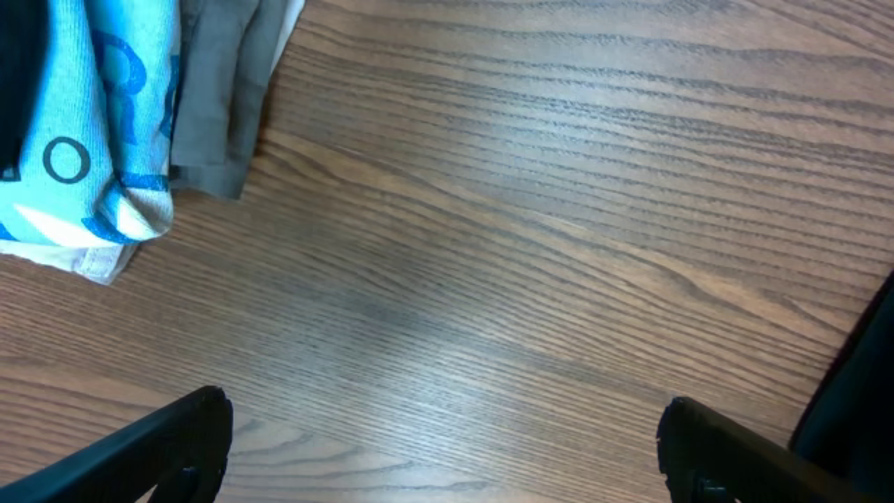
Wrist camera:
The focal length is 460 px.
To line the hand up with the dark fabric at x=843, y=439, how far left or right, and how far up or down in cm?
right by 22.9 cm; down by 14.0 cm
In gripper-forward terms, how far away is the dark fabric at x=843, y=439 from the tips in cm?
approx. 11.7 cm
